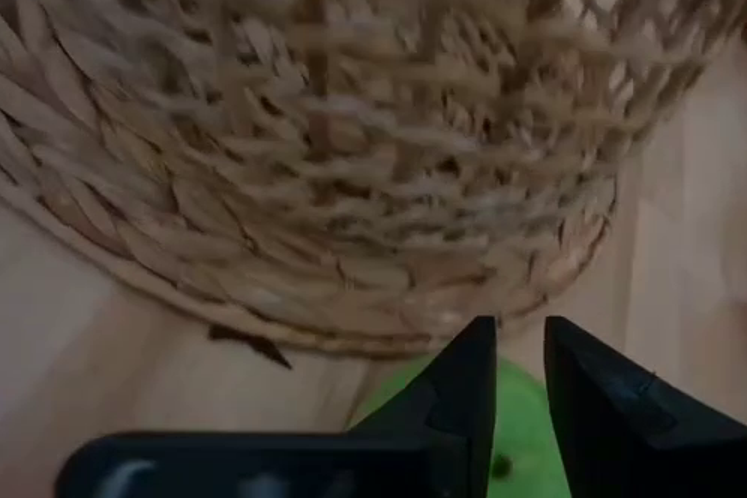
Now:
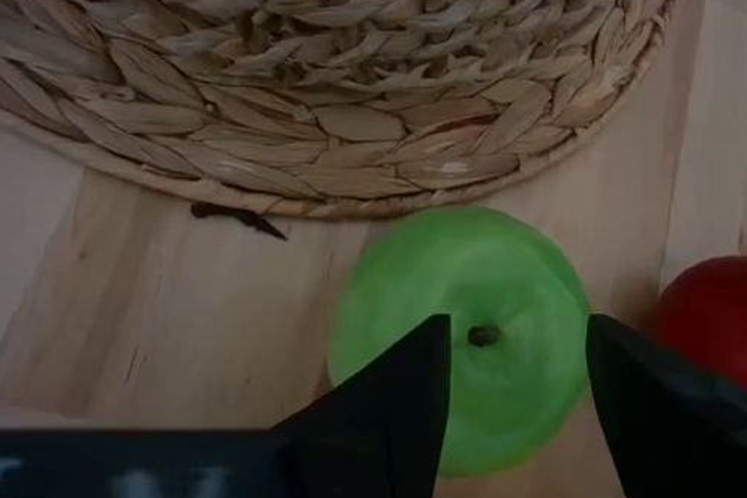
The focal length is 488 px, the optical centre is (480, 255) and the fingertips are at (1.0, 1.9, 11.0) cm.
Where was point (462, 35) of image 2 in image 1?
[485, 214]
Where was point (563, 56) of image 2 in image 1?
[539, 236]
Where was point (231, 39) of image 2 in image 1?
[306, 193]
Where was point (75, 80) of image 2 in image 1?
[136, 205]
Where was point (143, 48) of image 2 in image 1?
[204, 186]
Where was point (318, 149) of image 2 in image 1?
[336, 289]
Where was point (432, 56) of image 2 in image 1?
[460, 227]
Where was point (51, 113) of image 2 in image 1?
[108, 231]
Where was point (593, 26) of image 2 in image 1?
[564, 216]
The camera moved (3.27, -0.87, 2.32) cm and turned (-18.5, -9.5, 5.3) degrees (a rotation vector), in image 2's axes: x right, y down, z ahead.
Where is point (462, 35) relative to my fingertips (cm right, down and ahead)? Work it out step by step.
Match in image 1: (485, 214)
Lens distortion: small
Corrected for the turn = (485, 214) rotated by (18.5, 9.5, -5.3) degrees = (559, 38)
Disparity in x = 559 - 462 = 97 px
Pixels from centre = 559 - 480 = 79 px
Depth = (focal length * move right - pixels from centre * move ahead) / disparity = (488 * 3.27 - 79 * 2.32) / 97 = (1595.76 - 183.28) / 97 = 1412.48 / 97 = 14.6 cm
Right of the camera = (x - centre x) * depth / focal length = (462 - 480) * 14.6 / 488 = -0.5 cm
Down from the camera = (y - centre y) * depth / focal length = (35 - 255) * 14.6 / 488 = -6.6 cm
From the fingertips = (right, down, depth) - fingertips = (-0.5, -6.6, 14.6) - (1.0, 1.9, 11.0) = (-1.5, -8.5, 3.6) cm
If I closed now, would that point be between the fingertips? no
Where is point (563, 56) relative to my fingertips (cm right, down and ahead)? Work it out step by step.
Match in image 1: (539, 236)
Lens distortion: small
Corrected for the turn = (539, 236) rotated by (18.5, 9.5, -5.3) degrees = (621, 56)
Disparity in x = 621 - 563 = 58 px
Pixels from centre = 621 - 480 = 141 px
Depth = (focal length * move right - pixels from centre * move ahead) / disparity = (488 * 3.27 - 141 * 2.32) / 58 = (1595.76 - 327.12) / 58 = 1268.64 / 58 = 21.9 cm
Right of the camera = (x - centre x) * depth / focal length = (563 - 480) * 21.9 / 488 = 3.7 cm
Down from the camera = (y - centre y) * depth / focal length = (56 - 255) * 21.9 / 488 = -8.9 cm
From the fingertips = (right, down, depth) - fingertips = (3.7, -8.9, 21.9) - (1.0, 1.9, 11.0) = (2.7, -10.8, 10.9) cm
If I closed now, would that point be between the fingertips? no
